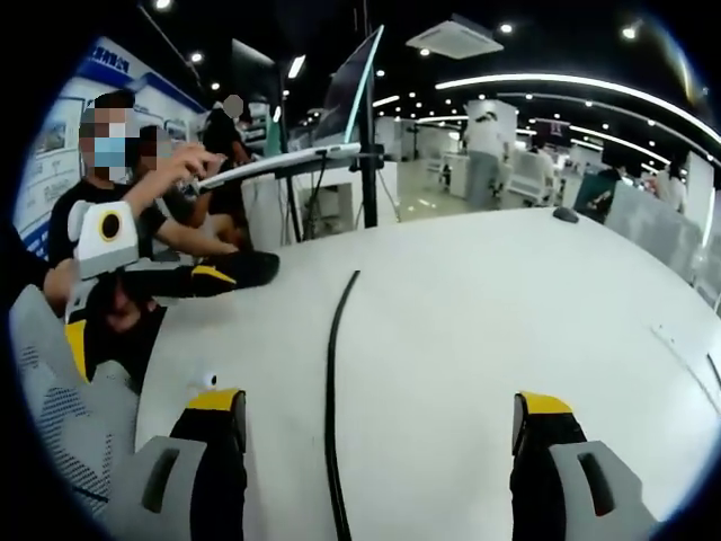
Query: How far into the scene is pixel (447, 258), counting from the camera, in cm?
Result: 32.2 centimeters
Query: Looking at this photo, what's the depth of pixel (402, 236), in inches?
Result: 15.5 inches
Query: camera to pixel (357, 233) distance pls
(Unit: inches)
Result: 16.2 inches
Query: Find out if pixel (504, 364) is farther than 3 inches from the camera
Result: yes
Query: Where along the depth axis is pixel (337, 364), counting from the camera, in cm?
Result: 17.7 centimeters
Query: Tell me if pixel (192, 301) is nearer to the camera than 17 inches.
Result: yes
